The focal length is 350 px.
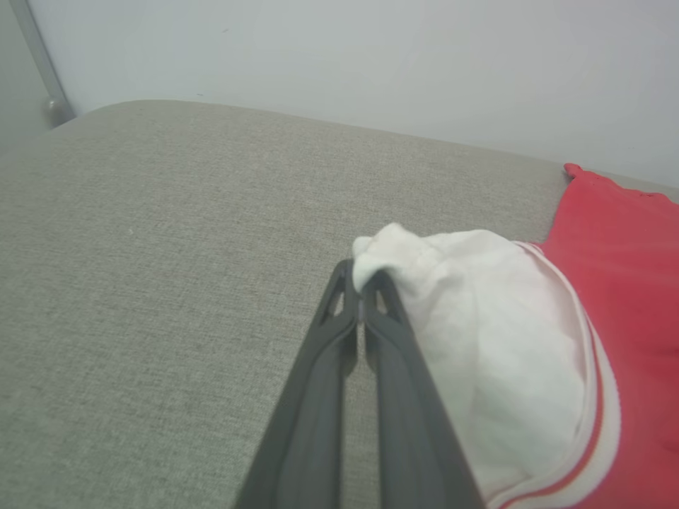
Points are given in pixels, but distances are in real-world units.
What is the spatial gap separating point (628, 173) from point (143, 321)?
2.421 ft

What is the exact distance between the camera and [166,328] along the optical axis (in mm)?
197

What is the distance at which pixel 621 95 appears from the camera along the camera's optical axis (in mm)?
476

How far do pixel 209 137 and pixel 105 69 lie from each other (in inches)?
17.55

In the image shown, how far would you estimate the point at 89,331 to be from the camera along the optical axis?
194 mm

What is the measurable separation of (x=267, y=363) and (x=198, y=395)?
0.034 m

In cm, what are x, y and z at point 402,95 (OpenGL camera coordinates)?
(10.2, 26.1, -55.1)

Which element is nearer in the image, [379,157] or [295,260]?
[295,260]

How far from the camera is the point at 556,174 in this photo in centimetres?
35.9

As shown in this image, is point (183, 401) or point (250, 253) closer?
point (183, 401)

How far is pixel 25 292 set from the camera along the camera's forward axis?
8.30 inches

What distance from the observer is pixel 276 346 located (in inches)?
7.49

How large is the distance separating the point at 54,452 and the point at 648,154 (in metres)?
0.791

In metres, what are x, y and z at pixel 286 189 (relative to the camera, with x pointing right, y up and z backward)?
(-0.044, 0.054, -0.291)

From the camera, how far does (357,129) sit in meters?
0.414

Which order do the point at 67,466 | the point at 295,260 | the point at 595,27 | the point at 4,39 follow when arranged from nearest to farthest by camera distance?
the point at 67,466, the point at 295,260, the point at 595,27, the point at 4,39

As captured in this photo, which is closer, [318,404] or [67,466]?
[318,404]

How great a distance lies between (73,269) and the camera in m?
0.223

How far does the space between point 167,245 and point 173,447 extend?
12.8 centimetres

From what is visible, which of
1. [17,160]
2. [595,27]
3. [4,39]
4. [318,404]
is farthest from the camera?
[4,39]

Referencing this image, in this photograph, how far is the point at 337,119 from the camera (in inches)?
23.61

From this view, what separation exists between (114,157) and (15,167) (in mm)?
81

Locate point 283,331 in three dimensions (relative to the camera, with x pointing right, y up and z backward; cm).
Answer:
(-3.0, -4.3, -19.6)
